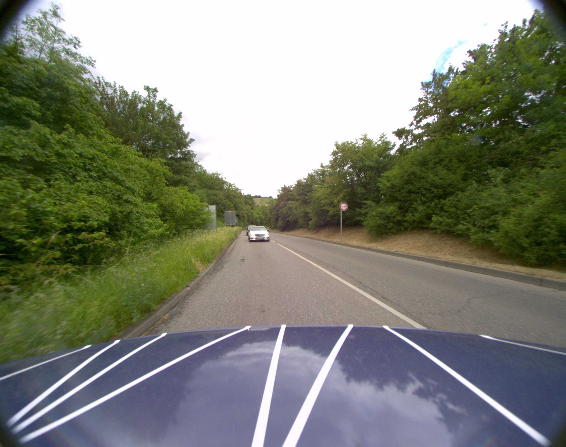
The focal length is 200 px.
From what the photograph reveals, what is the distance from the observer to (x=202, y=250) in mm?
8033

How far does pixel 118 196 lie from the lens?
5624 millimetres

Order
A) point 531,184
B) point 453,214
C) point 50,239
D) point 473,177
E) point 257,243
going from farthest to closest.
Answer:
point 257,243
point 473,177
point 453,214
point 531,184
point 50,239

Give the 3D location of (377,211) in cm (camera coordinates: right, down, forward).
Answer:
(569, -85, 1212)

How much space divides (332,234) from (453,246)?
462 inches

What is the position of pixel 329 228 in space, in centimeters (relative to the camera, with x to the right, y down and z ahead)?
(514, 29, 2233)

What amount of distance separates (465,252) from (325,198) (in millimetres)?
11292

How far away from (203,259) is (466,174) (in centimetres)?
1167

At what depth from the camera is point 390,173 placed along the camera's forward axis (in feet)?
39.6

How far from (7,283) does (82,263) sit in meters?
2.95

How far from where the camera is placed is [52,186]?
4.11m

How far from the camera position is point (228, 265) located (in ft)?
27.5

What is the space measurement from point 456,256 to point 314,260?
5.40 metres

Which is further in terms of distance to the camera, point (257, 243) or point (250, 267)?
point (257, 243)

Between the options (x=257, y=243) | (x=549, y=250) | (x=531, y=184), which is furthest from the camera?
(x=257, y=243)

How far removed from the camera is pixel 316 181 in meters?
26.1

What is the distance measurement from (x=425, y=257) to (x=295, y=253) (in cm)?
583

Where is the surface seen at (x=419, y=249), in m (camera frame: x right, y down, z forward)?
(6.31, 1.11, 9.29)

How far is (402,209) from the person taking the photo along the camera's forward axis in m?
12.5

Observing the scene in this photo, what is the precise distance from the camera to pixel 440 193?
8.74 metres

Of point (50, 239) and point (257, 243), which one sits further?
point (257, 243)

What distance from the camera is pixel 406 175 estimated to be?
34.5 feet

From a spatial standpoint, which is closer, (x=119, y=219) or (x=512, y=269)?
(x=119, y=219)
